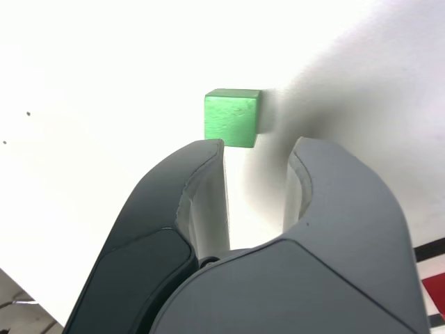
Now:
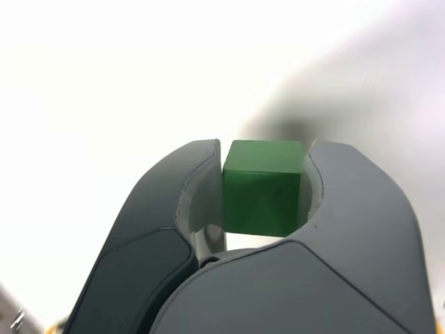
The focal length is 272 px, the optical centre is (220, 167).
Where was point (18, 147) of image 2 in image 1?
[64, 192]
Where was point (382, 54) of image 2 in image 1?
[424, 45]
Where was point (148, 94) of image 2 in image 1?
[177, 126]
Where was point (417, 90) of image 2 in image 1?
out of view
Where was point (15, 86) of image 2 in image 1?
[55, 137]
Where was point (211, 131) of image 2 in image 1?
[245, 154]
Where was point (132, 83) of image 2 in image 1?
[160, 117]
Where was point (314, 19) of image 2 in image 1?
[339, 23]
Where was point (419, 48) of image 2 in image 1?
out of view
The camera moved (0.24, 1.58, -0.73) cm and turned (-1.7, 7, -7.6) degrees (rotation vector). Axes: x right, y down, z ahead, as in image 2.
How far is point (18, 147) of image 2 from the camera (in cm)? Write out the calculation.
In image 1: (64, 192)
Lens distortion: small
Corrected for the turn = (64, 192) rotated by (1.7, -7, 7.6) degrees = (15, 161)
Disparity in y = 161 - 147 = 14 px
Pixels from centre = 161 - 167 = -6 px
Depth = (focal length × move down - pixels from centre × move ahead) / disparity = (272 × 1.58 - (-6) × (-0.73)) / 14 = (429.76 - 4.38) / 14 = 425.38 / 14 = 30.4 cm
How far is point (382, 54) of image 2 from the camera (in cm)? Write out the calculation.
In image 1: (424, 45)
Lens distortion: small
Corrected for the turn = (424, 45) rotated by (1.7, -7, 7.6) degrees = (392, 70)
Disparity in y = 70 - 54 = 16 px
Pixels from centre = 70 - 167 = -97 px
Depth = (focal length × move down - pixels from centre × move ahead) / disparity = (272 × 1.58 - (-97) × (-0.73)) / 16 = (429.76 - 70.81) / 16 = 358.95 / 16 = 22.4 cm
